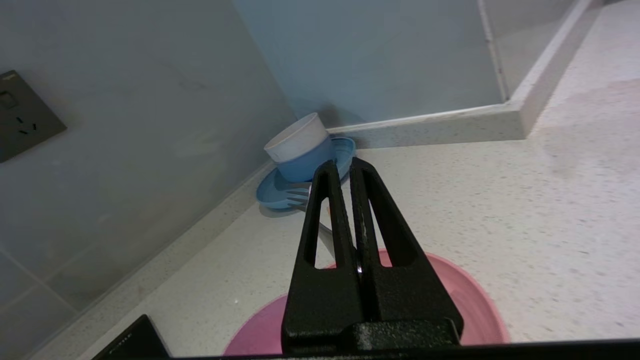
Depth-wise, which is further back, point 80,75 or point 169,41? Reply in plain English. -> Farther: point 169,41
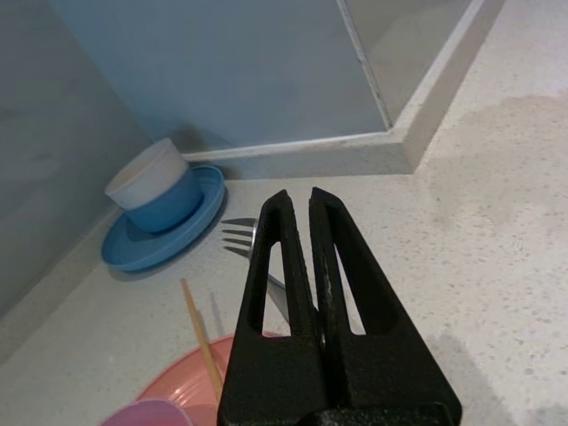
Depth-wise, which is further back, point 549,82 or point 120,280? Reply in plain English. -> Farther: point 120,280
